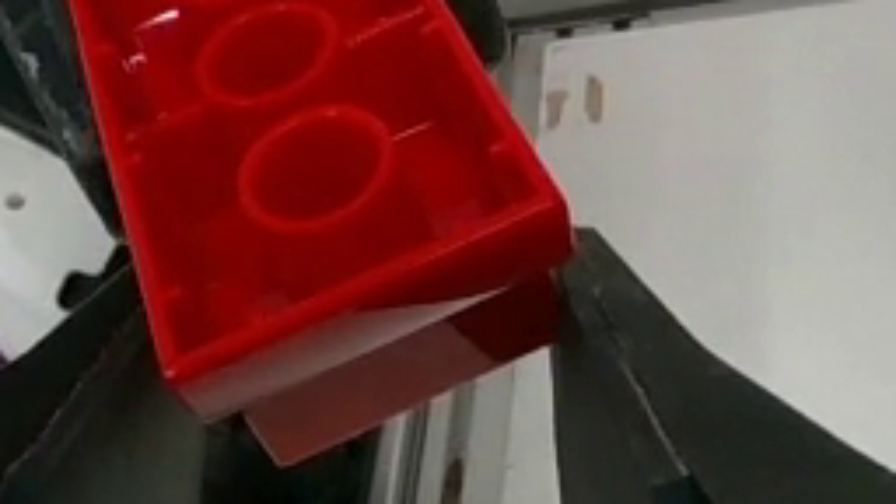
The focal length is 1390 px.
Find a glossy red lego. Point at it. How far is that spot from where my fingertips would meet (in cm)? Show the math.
Where the fingertips would meet: pixel (385, 262), depth: about 14.9 cm
Glossy red lego: pixel (344, 215), depth: about 10.6 cm
Ahead = object depth - fingertip depth = 10.6 - 14.9 = -4.3 cm
Right of the fingertips: about -0.2 cm
Down from the fingertips: about -0.9 cm
Total distance = sqrt(ahead^2 + right^2 + down^2) = sqrt((-4.3)^2 + (-0.2)^2 + (-0.9)^2) = 4.4 cm
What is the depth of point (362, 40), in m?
0.12
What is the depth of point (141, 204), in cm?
11.1
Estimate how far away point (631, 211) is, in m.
0.58
